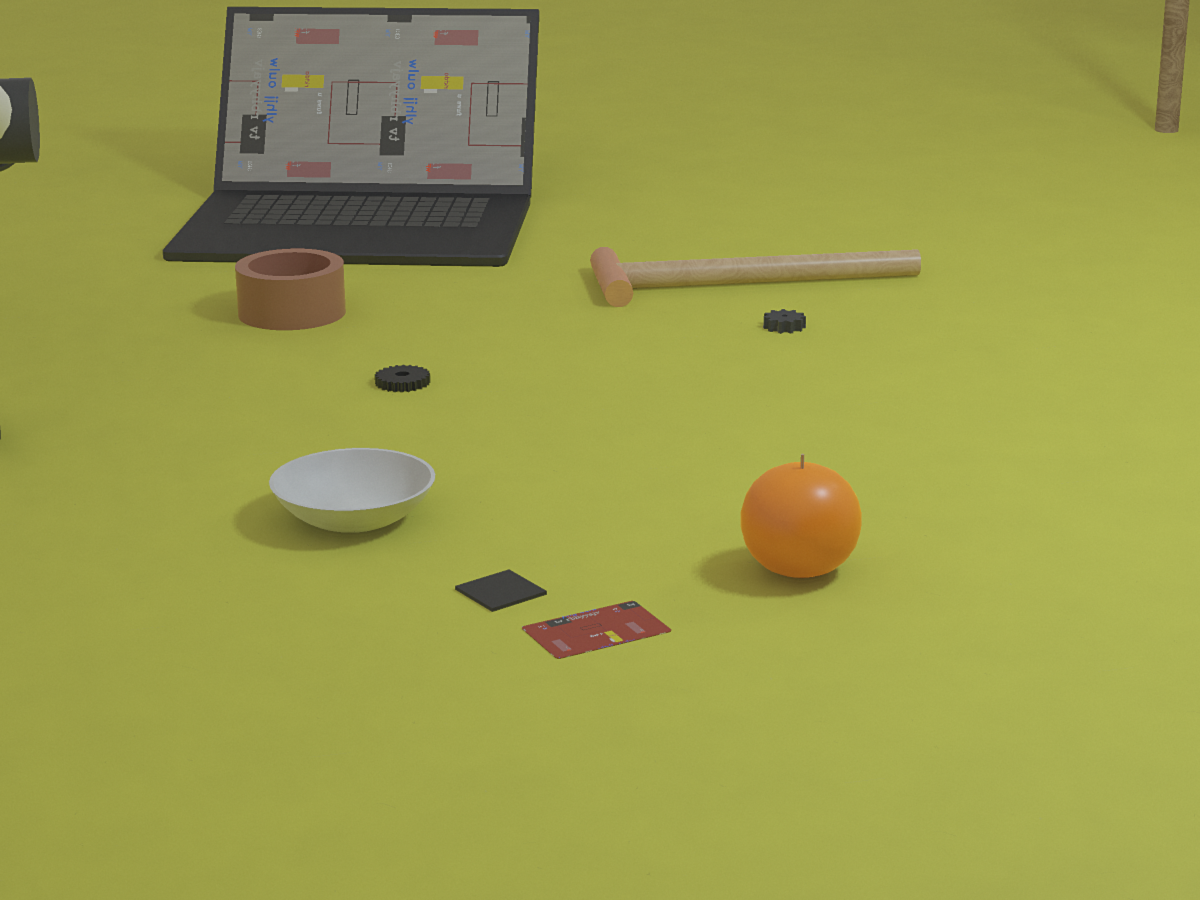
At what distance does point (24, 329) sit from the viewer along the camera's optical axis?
84.21 inches

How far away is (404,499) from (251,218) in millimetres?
836

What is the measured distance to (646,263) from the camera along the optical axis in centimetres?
223.1

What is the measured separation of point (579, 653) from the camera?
1.513m

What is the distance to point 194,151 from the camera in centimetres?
275.1

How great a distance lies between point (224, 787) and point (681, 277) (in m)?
0.992

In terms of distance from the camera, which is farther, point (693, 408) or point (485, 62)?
point (485, 62)

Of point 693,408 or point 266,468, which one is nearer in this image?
point 266,468

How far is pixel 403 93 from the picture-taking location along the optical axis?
2552mm

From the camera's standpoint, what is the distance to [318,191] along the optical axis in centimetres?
253.4

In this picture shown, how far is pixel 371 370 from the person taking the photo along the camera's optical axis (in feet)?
6.654

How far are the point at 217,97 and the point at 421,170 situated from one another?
0.587 metres

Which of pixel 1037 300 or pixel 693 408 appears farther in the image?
pixel 1037 300

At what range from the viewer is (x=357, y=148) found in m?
2.542

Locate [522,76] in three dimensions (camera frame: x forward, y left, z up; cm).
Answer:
(254.7, 8.4, 40.7)

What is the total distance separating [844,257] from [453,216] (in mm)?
433

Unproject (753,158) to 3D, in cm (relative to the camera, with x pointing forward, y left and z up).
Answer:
(270.2, -17.8, 33.7)
